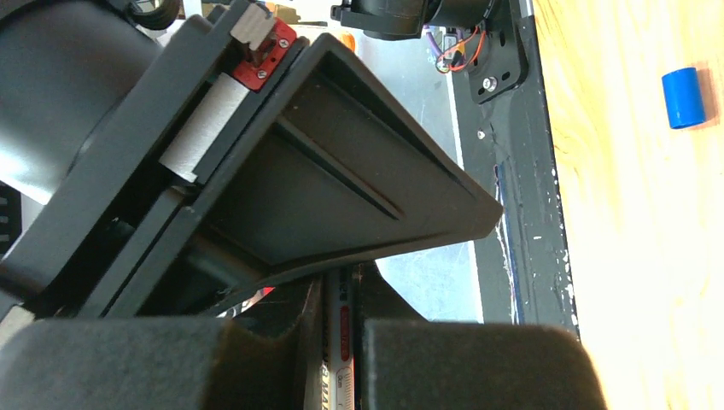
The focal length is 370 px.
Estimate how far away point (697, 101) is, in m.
0.199
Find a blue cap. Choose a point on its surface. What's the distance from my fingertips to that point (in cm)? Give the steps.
Where the fingertips would meet: pixel (343, 251), depth ≈ 14.9 cm
Blue cap: pixel (682, 91), depth ≈ 20.2 cm
Ahead = object depth - fingertip depth = 20.2 - 14.9 = 5.3 cm
Right of the fingertips ≈ 18.5 cm
Down from the fingertips ≈ -8.1 cm
Total distance = √(ahead² + right² + down²) = √(5.3² + 18.5² + (-8.1)²) = 20.9 cm
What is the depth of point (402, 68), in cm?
53.5
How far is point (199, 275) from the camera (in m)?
0.097
